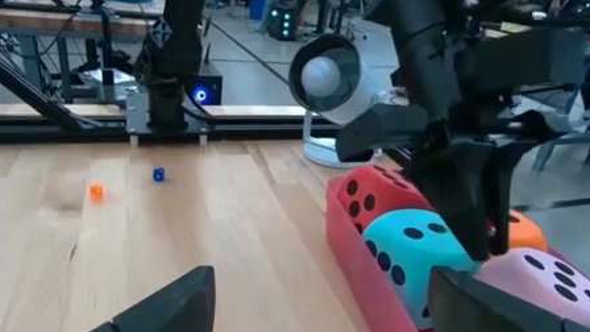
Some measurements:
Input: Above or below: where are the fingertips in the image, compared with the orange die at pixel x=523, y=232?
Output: Below
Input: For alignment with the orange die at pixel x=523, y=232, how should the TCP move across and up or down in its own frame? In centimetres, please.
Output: Right by 20.1 centimeters, down by 9.7 centimeters
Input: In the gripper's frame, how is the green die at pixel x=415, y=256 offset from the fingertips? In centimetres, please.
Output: Right by 9.0 centimeters, down by 9.7 centimeters, forward by 21.1 centimeters
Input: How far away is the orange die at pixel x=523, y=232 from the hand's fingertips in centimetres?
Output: 34.0 centimeters
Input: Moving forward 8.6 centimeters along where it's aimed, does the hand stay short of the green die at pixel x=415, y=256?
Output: Yes
